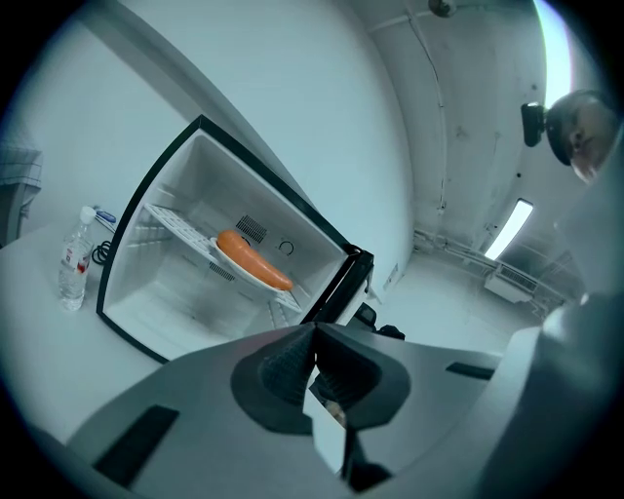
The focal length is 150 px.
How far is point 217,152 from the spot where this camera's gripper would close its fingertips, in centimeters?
30.7

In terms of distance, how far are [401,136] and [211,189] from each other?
200.0 centimetres

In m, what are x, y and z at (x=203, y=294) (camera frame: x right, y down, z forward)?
(-0.342, 0.142, 0.390)

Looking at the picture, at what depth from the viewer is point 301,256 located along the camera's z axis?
48.3 centimetres

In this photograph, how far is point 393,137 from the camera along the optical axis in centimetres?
122.6

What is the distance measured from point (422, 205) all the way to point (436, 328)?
2404 mm

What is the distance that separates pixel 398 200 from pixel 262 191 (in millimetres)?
1962

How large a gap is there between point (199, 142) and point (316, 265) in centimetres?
36.6

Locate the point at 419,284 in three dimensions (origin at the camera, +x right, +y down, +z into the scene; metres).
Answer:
(2.398, 0.768, 2.826)

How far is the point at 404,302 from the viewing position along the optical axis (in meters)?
2.80

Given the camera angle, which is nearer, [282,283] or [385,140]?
[282,283]

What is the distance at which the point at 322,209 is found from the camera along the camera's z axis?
98.9 centimetres

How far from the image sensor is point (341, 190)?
3.395 ft

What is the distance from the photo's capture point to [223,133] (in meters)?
0.19

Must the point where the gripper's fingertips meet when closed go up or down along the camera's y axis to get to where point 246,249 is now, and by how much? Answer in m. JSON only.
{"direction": "up", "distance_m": 0.055}

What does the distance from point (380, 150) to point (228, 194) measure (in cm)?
141.1

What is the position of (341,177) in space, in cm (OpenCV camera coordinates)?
(21.2, -52.2, 99.2)

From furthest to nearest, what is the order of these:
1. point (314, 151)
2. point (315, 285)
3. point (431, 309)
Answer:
point (431, 309)
point (314, 151)
point (315, 285)

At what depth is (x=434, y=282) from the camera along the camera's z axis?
267.0 cm

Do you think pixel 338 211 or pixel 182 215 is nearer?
pixel 182 215

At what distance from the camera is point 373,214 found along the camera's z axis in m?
1.43

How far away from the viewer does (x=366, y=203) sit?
1.27 m

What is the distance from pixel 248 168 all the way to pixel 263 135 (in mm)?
583

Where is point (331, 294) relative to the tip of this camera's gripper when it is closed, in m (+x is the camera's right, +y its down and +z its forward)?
(0.032, 0.039, 0.182)

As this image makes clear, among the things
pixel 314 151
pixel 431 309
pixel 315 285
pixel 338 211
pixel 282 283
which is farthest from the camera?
pixel 431 309

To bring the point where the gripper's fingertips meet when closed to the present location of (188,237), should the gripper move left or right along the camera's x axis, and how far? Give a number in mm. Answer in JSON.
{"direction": "left", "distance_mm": 222}

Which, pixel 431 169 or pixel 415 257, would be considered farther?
pixel 415 257
